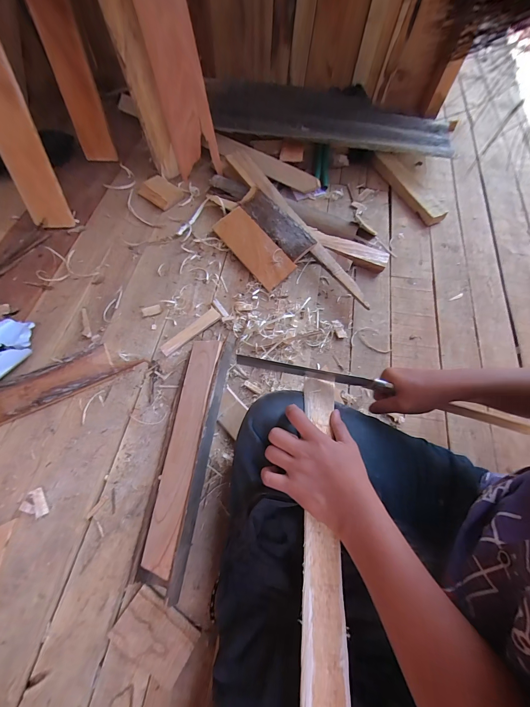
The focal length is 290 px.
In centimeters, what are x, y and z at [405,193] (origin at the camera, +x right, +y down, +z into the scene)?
(42.3, -48.1, 86.6)

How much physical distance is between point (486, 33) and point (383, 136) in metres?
0.769

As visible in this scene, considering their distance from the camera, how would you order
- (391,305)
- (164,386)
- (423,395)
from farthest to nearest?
(391,305) → (164,386) → (423,395)

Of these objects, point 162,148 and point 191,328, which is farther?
point 162,148

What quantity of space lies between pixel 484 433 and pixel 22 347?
0.965 m

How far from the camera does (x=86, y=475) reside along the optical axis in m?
0.521

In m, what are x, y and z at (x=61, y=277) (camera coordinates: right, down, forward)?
(-0.495, -0.184, 0.702)

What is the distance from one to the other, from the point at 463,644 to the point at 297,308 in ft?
1.884

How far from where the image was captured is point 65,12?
2.250ft

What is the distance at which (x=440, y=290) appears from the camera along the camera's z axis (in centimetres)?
73.2

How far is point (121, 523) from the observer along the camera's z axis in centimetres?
49.3

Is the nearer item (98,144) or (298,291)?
(298,291)

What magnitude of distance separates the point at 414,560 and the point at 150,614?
0.410 meters

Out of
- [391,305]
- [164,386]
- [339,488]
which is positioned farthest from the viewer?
[391,305]

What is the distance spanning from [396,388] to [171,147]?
0.902 m

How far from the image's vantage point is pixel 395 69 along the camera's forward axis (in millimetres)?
909

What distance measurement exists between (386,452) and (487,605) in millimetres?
171

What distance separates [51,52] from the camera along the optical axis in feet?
2.467

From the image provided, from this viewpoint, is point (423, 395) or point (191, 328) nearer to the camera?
point (423, 395)

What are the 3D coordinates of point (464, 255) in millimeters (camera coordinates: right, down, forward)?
(539, -265, 777)

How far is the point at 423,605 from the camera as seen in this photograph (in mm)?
247

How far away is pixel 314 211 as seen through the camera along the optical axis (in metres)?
0.820

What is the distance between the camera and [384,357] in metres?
0.652
